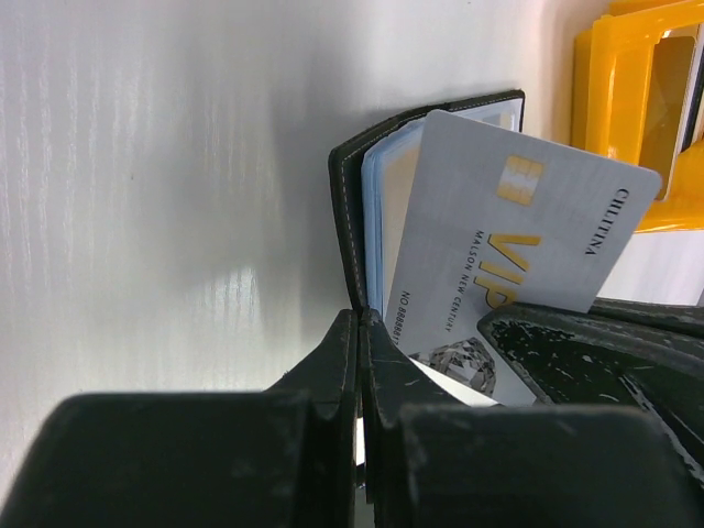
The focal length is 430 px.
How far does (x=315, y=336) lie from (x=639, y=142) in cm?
20.3

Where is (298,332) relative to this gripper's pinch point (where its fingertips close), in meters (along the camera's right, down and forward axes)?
(-0.026, 0.010, 0.036)

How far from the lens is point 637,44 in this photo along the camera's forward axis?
203 millimetres

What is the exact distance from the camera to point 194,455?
31 millimetres

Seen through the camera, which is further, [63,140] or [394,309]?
[394,309]

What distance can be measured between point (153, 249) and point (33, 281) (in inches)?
1.29

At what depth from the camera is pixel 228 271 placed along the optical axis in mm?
156

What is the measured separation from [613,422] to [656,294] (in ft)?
1.809

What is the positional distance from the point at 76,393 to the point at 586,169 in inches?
6.37

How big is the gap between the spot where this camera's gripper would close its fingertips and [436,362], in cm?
3.0

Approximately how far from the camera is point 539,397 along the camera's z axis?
0.123m

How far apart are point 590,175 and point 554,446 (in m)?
0.085

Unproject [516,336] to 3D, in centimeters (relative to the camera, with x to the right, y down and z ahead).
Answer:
(4.4, 2.0, 12.0)

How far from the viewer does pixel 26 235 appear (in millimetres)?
116

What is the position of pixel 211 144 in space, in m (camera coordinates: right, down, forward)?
(-0.047, -0.039, 0.138)

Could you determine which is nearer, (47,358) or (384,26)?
(47,358)

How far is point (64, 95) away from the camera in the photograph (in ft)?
0.365

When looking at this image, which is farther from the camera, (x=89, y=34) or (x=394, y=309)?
(x=394, y=309)

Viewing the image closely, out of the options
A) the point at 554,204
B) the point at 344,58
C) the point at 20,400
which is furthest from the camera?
the point at 344,58

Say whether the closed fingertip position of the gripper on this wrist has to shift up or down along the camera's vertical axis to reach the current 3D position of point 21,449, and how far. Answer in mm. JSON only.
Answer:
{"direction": "down", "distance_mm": 38}

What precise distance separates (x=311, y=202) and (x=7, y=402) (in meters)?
0.116

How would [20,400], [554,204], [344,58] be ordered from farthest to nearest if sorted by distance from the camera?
[344,58], [20,400], [554,204]

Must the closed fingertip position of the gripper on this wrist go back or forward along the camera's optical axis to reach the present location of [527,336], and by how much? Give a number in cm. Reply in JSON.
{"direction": "back", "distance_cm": 3.2}

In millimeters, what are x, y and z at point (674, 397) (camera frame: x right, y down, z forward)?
(74, 31, 100)

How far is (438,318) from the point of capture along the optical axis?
0.467 ft

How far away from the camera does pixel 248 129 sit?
0.471ft

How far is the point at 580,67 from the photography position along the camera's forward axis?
24.1cm
